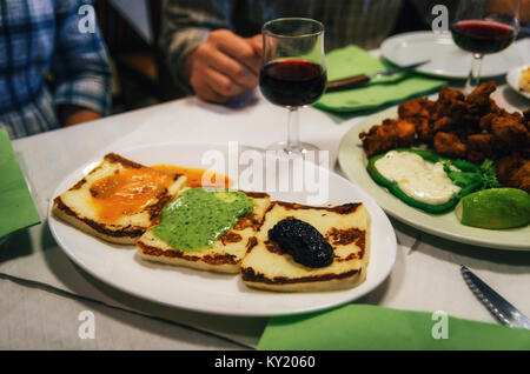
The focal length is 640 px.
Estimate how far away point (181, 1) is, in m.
0.95
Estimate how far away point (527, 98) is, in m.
0.77
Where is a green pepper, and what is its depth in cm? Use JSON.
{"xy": [456, 177], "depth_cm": 58.6}
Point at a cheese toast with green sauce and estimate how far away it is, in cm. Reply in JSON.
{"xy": [206, 229], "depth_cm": 53.4}
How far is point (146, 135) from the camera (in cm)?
72.7
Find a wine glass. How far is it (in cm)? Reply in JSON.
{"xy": [292, 72], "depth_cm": 64.1}
